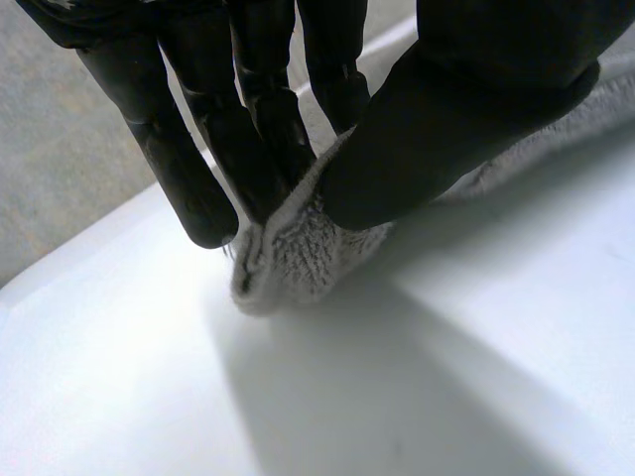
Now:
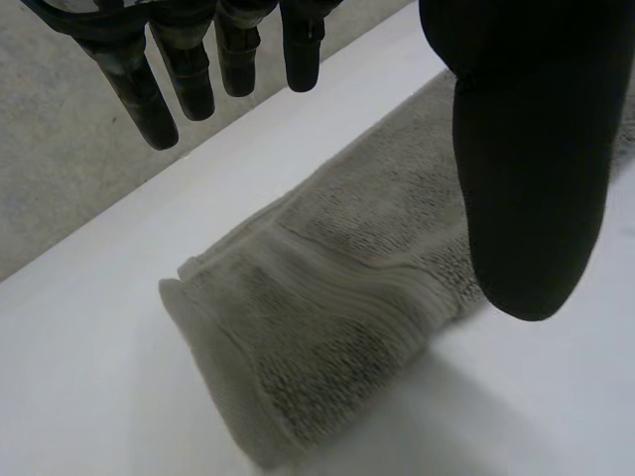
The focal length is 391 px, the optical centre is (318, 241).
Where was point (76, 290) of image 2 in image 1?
[117, 259]
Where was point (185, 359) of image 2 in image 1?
[239, 322]
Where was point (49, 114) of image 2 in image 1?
[97, 85]
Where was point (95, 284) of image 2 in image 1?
[137, 252]
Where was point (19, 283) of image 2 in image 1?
[61, 256]
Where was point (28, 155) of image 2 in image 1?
[75, 127]
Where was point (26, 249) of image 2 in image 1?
[69, 224]
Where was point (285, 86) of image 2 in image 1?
hidden
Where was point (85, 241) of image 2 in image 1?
[128, 215]
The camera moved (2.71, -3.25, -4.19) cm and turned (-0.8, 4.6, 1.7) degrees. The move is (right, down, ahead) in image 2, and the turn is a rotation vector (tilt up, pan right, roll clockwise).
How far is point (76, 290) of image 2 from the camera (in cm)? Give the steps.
In image 1: (117, 259)
Lens distortion: small
Without the rotation = (117, 259) rotated by (0.8, -4.6, -1.7) degrees = (76, 261)
Shift in y = 261 - 290 = -29 px
Pixels from centre = 261 - 241 = 20 px
Depth = (focal length · move down - pixels from centre · move ahead) / shift = (391 · (-3.25) - 20 · (-4.19)) / (-29) = (-1270.75 - (-83.8)) / (-29) = -1186.95 / (-29) = 40.9 cm
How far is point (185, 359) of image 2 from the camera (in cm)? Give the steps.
In image 1: (239, 322)
Lens distortion: small
Without the rotation = (239, 322) rotated by (0.8, -4.6, -1.7) degrees = (208, 321)
Shift in y = 321 - 359 = -38 px
Pixels from centre = 321 - 241 = 80 px
Depth = (focal length · move down - pixels from centre · move ahead) / shift = (391 · (-3.25) - 80 · (-4.19)) / (-38) = (-1270.75 - (-335.2)) / (-38) = -935.55 / (-38) = 24.6 cm
